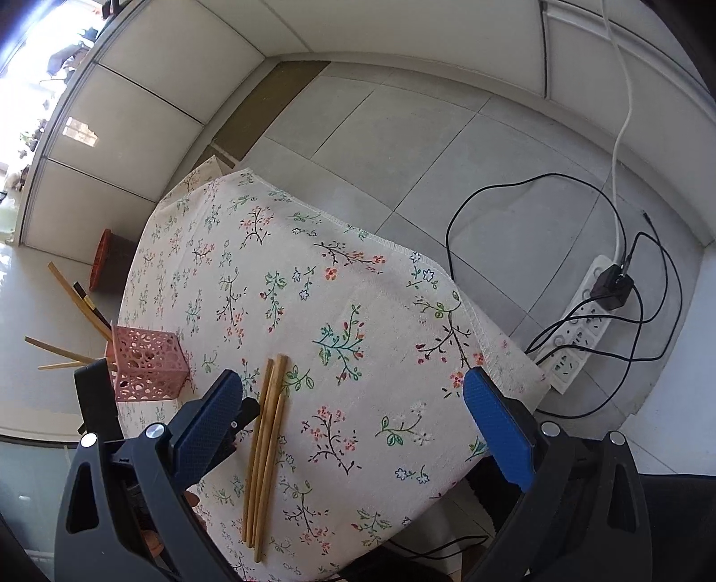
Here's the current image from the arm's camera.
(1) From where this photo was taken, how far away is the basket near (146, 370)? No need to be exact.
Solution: approx. 241 mm
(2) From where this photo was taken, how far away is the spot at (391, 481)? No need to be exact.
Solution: approx. 163 mm
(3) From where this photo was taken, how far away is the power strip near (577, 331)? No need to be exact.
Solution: approx. 291 mm
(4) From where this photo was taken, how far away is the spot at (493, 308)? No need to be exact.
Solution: approx. 388 mm
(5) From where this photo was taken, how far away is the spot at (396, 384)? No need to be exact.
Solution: approx. 175 mm
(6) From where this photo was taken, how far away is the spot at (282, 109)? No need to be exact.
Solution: approx. 763 mm
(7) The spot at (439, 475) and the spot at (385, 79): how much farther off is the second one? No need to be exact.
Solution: approx. 427 mm
